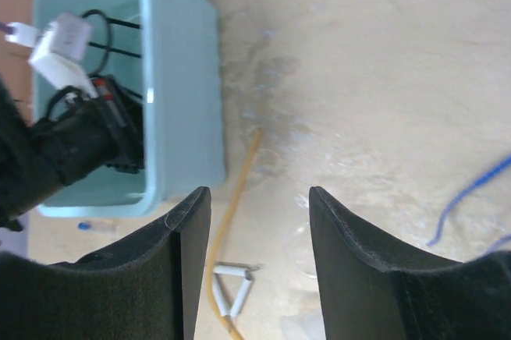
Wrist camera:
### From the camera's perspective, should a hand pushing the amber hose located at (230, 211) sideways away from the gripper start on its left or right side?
Right

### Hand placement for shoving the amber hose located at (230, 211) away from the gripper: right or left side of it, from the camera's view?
Right

